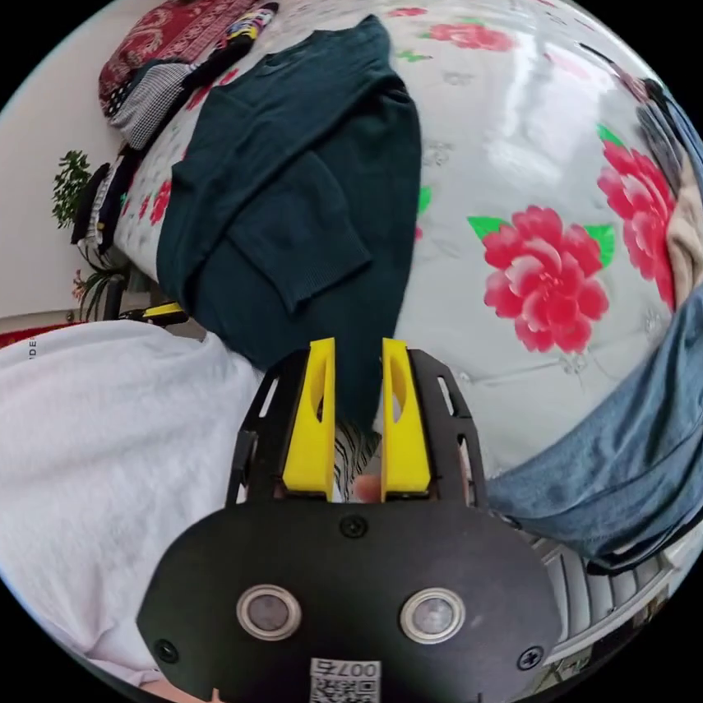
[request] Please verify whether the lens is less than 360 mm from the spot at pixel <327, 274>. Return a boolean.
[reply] True
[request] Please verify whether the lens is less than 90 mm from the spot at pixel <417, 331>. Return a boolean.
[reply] False
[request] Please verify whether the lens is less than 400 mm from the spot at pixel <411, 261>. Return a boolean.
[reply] True
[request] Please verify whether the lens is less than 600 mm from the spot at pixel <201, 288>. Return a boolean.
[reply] True
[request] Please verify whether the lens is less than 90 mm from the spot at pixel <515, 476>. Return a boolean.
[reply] False
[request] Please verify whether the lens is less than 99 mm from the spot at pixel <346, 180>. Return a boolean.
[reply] False
